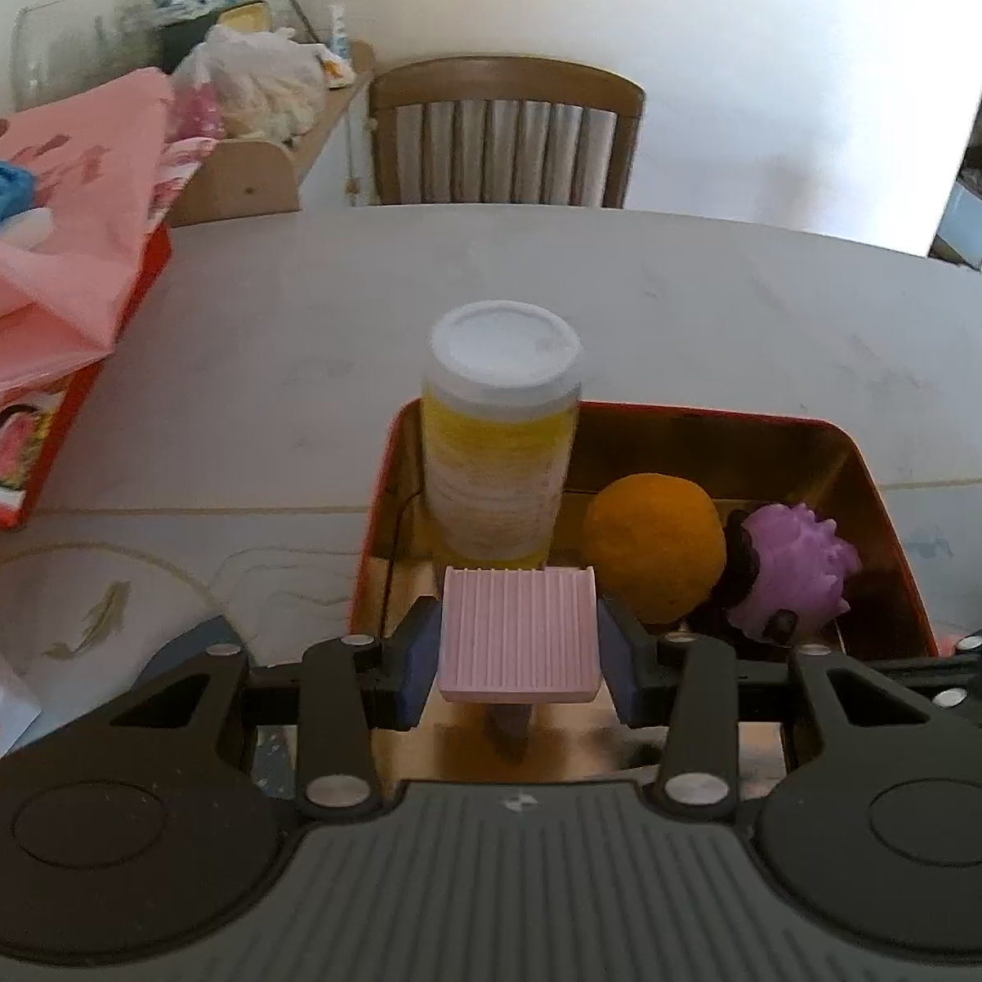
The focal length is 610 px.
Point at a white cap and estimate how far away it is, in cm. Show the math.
Pixel: (506, 346)
Edges: (432, 350), (580, 357)
Size in pixels = sqrt((580 - 432)^2 + (357 - 350)^2) = 148 px
Physical size: about 4.0 cm
Distance from the camera = focal length * physical size / size in pixels = 610 * 4.0 / 148 = 16.5 cm
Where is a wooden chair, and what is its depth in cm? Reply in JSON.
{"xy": [504, 133], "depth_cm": 93.8}
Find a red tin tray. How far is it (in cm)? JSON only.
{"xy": [868, 536], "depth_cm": 20.4}
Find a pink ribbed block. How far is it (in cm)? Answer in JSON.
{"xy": [520, 631], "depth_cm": 15.5}
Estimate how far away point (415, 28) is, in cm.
82.6
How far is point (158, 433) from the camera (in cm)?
28.6
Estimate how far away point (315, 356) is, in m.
0.332
